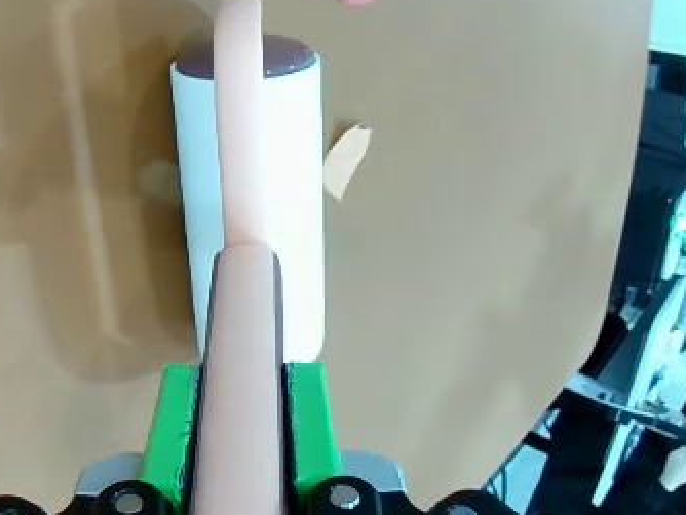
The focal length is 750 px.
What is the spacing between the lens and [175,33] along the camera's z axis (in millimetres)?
205

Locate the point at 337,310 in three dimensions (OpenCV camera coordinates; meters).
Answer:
(-0.002, 0.023, 0.326)

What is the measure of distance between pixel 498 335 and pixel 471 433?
81 mm

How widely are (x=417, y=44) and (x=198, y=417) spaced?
22.9 centimetres

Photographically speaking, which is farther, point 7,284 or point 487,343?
point 487,343

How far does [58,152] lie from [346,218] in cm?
14.5

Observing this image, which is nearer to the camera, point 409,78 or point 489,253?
point 409,78

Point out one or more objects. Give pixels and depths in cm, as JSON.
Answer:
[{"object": "lint roller", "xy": [245, 202], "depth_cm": 16.7}]

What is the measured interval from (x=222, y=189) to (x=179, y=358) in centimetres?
9.9

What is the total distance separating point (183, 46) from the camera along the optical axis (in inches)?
8.24

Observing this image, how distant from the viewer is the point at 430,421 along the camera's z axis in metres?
0.463

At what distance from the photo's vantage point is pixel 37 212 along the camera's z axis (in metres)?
0.186

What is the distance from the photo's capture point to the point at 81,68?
0.603 feet

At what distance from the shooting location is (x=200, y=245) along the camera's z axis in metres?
0.204

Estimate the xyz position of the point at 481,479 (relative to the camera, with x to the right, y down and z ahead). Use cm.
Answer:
(12.1, 18.8, 61.2)

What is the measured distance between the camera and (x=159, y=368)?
9.53 inches

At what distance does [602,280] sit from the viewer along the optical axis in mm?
749

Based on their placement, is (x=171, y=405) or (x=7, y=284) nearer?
(x=171, y=405)
